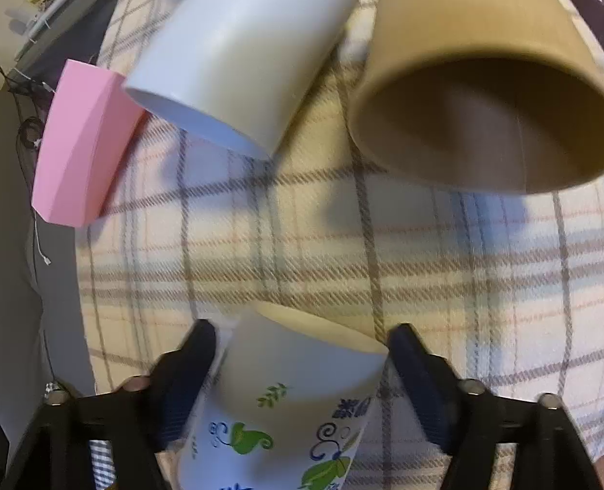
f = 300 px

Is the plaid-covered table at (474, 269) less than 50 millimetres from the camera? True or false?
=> False
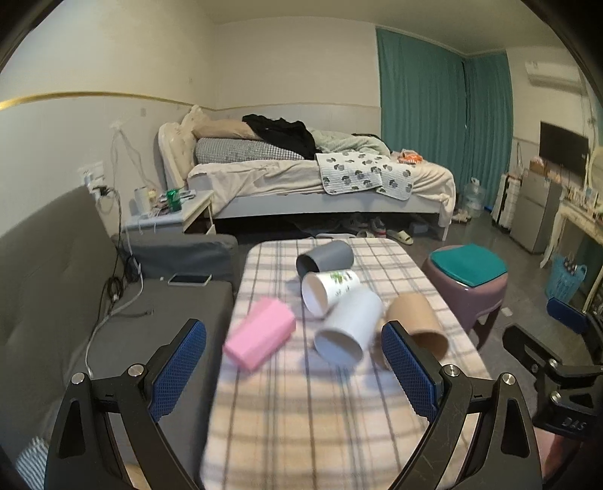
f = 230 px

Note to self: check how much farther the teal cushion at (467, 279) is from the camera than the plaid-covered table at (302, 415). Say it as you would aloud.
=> Two hundred sixty-eight millimetres
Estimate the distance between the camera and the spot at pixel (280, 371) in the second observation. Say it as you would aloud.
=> Two hundred eighty-three millimetres
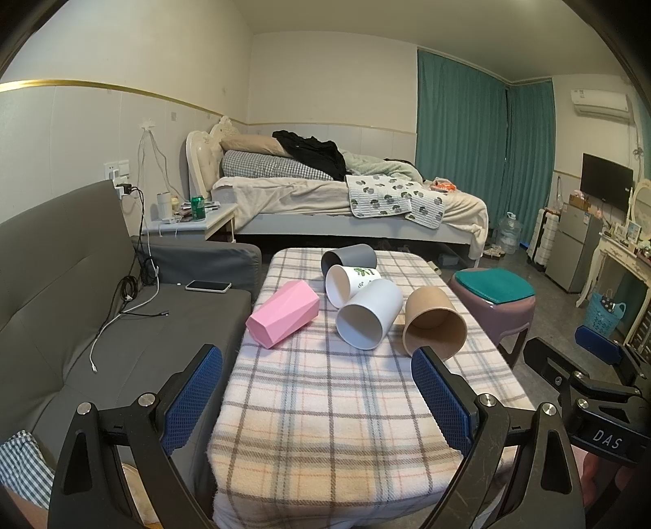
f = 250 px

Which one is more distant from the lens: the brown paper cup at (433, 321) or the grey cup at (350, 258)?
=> The grey cup
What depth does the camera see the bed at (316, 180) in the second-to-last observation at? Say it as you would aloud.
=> One thousand four hundred thirty-seven millimetres
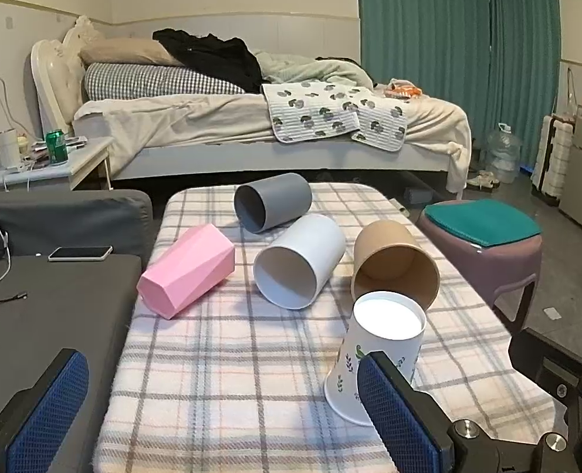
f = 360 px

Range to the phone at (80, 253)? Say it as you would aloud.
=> Seven hundred ninety-three millimetres
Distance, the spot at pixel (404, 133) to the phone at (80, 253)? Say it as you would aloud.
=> One thousand four hundred sixty-eight millimetres
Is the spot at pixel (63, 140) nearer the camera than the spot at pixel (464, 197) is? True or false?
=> True
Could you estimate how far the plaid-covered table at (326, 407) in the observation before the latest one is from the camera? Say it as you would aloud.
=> Two hundred forty-seven millimetres
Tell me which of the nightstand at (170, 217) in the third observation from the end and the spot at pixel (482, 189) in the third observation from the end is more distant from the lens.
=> The spot at pixel (482, 189) in the third observation from the end
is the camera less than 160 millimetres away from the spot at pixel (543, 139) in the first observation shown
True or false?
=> True
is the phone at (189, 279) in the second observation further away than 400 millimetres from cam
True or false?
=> True
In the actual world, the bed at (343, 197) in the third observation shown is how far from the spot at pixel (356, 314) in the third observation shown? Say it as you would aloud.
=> One thousand two hundred ninety-one millimetres
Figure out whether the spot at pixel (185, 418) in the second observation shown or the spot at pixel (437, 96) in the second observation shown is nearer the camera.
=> The spot at pixel (185, 418) in the second observation shown
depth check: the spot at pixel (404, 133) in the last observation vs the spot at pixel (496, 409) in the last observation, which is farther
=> The spot at pixel (404, 133) in the last observation
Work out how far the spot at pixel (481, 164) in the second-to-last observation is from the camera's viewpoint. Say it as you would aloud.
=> Two thousand six hundred seventy-seven millimetres
